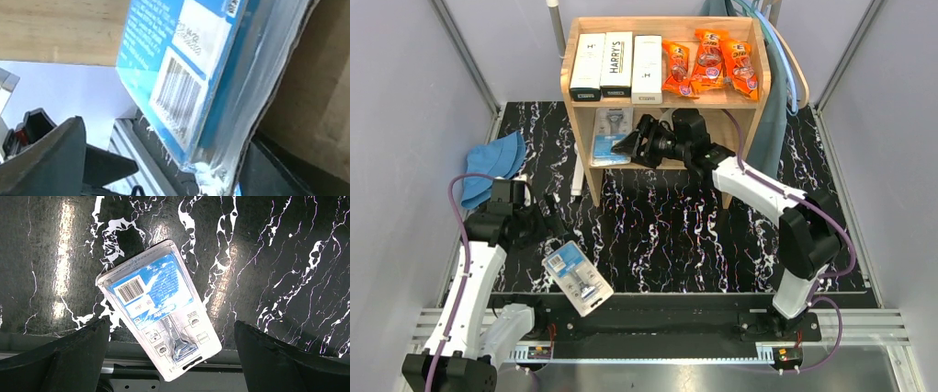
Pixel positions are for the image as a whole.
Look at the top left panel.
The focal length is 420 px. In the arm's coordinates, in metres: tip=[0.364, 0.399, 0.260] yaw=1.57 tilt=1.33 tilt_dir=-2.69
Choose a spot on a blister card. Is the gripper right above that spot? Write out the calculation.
Blister card: pixel (189, 29)
Going straight down, the gripper lands at: (161, 130)
Gap right in the image ~ 0.017 m
Gap up in the image ~ 0.033 m
Image right, in the arm's axes = (cos(yaw), sin(yaw)) = (cos(1.57), sin(1.57)) = (0.001, 1.000)
Image up, in the arm's axes = (-sin(yaw), cos(yaw)) = (-1.000, 0.001)
Move = gap right * image right + gap up * image up = 0.017 * (0.001, 1.000) + 0.033 * (-1.000, 0.001) = (-0.033, 0.017) m
Target = tip + move = (0.364, 0.399) + (-0.033, 0.017) = (0.331, 0.416) m
Length of the move = sqrt((-0.033)**2 + 0.017**2) = 0.037 m
Lined up (within 0.02 m)? 0.037 >= 0.02, so no
